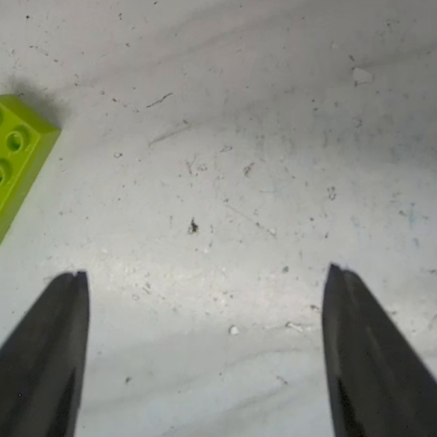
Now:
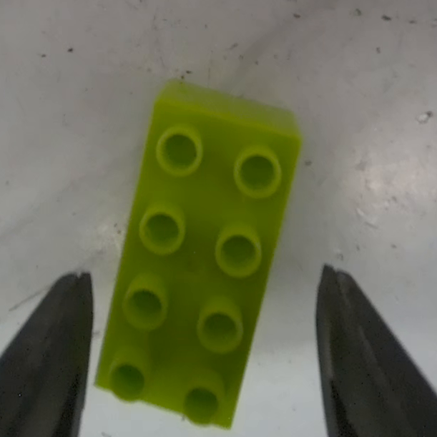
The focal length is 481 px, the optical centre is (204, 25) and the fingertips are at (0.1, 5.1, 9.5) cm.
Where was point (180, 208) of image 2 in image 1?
out of view
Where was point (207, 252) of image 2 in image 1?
out of view
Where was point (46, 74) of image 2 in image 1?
out of view
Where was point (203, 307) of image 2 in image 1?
out of view
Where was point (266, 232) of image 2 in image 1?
[10, 172]
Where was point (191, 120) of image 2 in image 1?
out of view
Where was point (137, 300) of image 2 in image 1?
out of view
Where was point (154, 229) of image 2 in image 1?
out of view
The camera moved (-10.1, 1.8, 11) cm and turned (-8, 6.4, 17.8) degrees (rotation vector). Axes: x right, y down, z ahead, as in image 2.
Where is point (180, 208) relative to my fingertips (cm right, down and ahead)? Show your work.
Match in image 1: out of view, so can't triangulate
Estimated depth ≈ 9.7 cm
Right of the camera ≈ -0.5 cm
Down from the camera ≈ 3.4 cm
From the fingertips = (right, down, depth) - fingertips = (-0.5, 3.4, 9.7) - (0.1, 5.1, 9.5) = (-0.6, -1.7, 0.2) cm
Between the fingers? maybe
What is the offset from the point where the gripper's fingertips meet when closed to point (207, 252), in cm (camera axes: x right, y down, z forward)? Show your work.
Match in image 1: out of view, so can't triangulate
Estimated depth ≈ 9.7 cm
Right of the camera ≈ 0.1 cm
Down from the camera ≈ 4.3 cm
From the fingertips = (right, down, depth) - fingertips = (0.1, 4.3, 9.7) - (0.1, 5.1, 9.5) = (0.0, -0.8, 0.2) cm
Between the fingers? yes
